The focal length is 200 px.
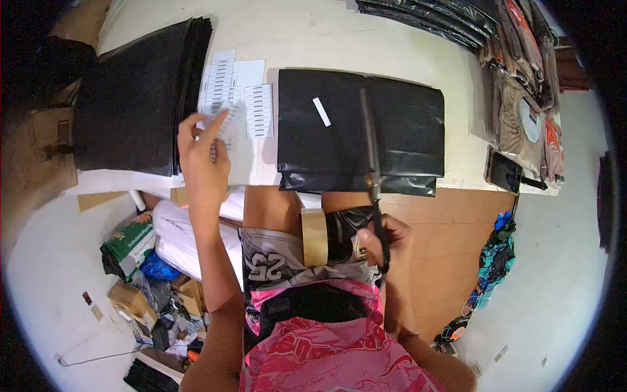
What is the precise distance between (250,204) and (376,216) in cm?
25.9

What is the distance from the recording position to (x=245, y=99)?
28.0 cm

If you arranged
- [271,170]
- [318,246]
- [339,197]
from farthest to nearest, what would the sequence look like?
[339,197]
[318,246]
[271,170]

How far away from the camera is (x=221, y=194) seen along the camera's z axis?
0.850ft

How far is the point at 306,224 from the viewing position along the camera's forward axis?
0.399 m

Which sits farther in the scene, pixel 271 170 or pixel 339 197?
pixel 339 197

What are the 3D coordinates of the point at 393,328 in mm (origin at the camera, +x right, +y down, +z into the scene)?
(176, 256, 322)

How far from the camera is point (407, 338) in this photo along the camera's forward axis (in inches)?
12.15

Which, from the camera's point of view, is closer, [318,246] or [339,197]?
[318,246]

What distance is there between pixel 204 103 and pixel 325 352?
1.492ft

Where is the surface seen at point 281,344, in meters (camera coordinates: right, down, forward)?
(-0.035, 0.202, 0.232)

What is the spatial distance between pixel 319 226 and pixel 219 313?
255 millimetres

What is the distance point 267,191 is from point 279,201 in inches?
1.34

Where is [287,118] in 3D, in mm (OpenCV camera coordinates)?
(-27, -124, 274)

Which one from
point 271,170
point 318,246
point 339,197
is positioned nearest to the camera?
point 271,170

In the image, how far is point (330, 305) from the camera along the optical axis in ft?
1.326

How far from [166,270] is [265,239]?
4.257 ft

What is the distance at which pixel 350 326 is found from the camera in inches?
11.59

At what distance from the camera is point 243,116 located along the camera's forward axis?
28.8cm

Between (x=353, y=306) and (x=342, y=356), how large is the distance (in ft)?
0.692

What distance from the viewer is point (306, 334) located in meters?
0.271

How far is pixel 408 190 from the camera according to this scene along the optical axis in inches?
12.02
